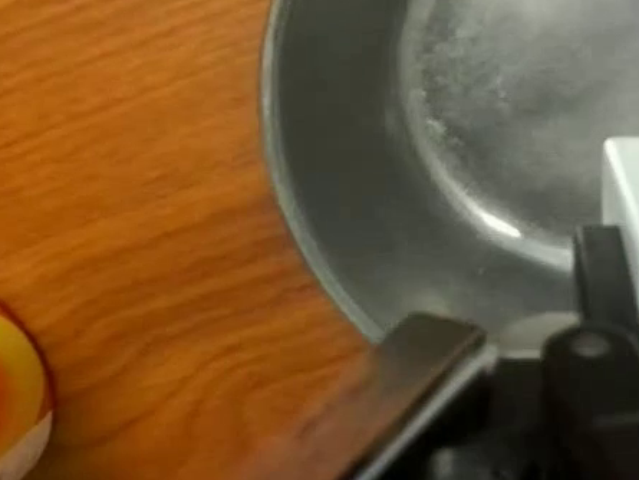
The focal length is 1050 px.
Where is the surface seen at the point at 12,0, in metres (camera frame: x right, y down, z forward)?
(-0.068, -0.055, 0.259)

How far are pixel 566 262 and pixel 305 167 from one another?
6.4 cm

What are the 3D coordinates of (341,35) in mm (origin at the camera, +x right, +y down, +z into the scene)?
(5, -41, 214)

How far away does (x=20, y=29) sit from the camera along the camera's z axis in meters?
0.261

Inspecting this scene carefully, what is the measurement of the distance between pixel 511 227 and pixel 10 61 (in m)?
0.123

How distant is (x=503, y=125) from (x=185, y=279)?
0.089m

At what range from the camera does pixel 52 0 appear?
0.256 m

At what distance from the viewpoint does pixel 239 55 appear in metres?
0.247

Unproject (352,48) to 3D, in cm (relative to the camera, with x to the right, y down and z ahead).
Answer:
(0.7, -3.9, 21.8)

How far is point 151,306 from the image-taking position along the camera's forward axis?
277 millimetres

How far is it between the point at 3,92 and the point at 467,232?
0.115 metres

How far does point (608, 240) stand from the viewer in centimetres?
15.5

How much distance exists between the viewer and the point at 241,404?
0.278m

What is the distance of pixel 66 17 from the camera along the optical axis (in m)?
0.257

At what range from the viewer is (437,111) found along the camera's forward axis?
0.232 m

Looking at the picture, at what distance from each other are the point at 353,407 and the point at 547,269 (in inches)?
4.93

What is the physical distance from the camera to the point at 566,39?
218mm
